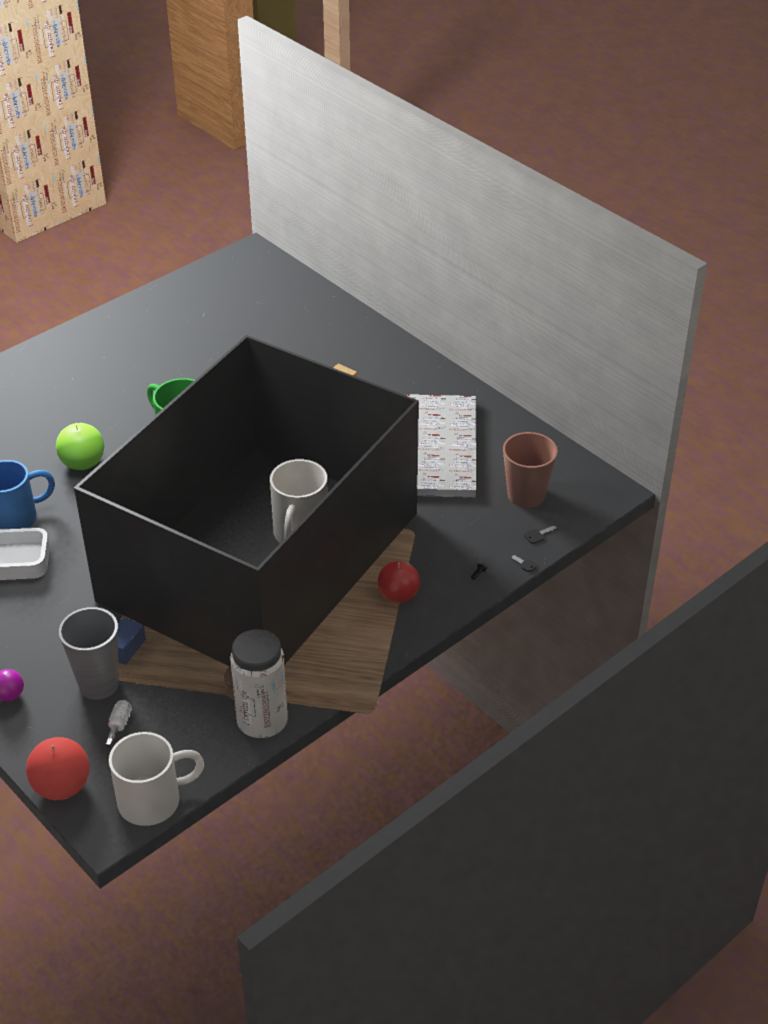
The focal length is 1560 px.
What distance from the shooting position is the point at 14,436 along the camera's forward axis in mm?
2507

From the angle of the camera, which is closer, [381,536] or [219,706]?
[219,706]

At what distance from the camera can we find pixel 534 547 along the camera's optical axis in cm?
231.9

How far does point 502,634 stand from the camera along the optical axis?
2943mm

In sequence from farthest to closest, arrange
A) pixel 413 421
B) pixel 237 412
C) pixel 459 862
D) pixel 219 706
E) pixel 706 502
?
pixel 706 502
pixel 237 412
pixel 413 421
pixel 219 706
pixel 459 862

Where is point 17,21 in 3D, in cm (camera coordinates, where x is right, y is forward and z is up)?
(-94.2, 401.2, 126.0)

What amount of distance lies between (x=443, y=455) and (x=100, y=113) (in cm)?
290.3

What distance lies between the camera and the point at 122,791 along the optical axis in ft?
6.294

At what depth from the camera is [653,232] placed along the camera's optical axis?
14.485 ft

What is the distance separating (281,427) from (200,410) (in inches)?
6.57

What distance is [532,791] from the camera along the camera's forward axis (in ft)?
5.953

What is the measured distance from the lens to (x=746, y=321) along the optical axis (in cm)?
410.4

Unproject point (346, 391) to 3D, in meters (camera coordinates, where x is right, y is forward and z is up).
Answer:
(-0.055, 2.287, 0.176)

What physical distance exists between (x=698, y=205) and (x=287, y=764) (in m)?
2.300

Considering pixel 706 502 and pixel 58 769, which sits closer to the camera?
pixel 58 769

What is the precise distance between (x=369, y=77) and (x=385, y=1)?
22.12 inches

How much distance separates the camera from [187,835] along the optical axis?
9.580 ft

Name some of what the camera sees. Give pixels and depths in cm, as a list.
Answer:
- cup [92,650]: 202.2 cm
- ball [10,685]: 207.6 cm
